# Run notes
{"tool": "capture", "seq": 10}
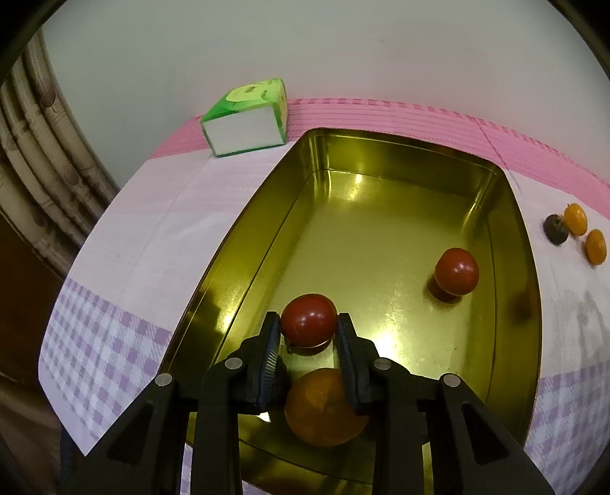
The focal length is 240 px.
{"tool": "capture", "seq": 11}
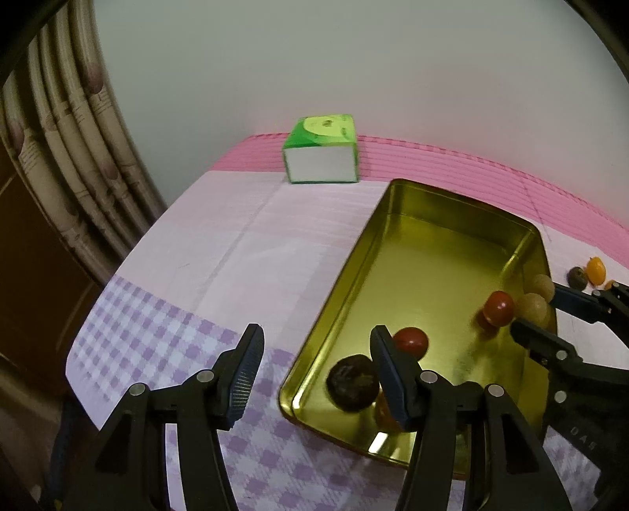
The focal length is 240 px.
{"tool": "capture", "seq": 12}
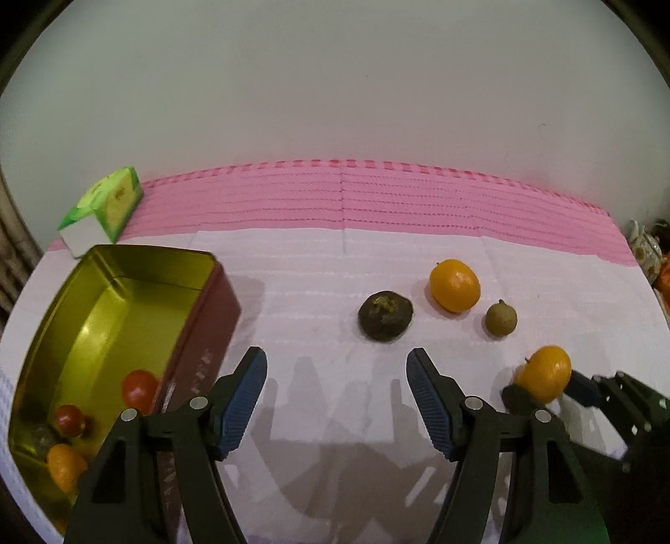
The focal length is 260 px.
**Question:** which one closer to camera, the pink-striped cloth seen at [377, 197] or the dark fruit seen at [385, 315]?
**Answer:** the dark fruit

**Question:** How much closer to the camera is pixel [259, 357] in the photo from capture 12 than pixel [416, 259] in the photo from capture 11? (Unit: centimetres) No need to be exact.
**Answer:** 12 cm

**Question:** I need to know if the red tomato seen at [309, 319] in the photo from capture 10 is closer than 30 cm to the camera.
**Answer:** yep

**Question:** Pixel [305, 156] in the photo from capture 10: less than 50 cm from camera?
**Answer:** yep

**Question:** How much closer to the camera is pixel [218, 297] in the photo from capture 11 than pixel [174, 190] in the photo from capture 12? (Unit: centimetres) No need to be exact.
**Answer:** 10 cm

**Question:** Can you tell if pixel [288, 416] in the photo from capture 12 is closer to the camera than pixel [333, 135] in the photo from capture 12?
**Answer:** yep

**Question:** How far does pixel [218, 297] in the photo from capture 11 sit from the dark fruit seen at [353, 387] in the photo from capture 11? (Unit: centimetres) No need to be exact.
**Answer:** 15 cm

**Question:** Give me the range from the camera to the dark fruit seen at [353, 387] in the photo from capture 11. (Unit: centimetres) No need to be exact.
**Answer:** 13 cm

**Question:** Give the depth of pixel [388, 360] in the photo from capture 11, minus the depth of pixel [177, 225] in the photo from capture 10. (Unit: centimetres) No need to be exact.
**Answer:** -13 cm

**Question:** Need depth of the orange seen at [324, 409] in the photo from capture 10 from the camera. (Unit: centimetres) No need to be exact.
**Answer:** 8 cm

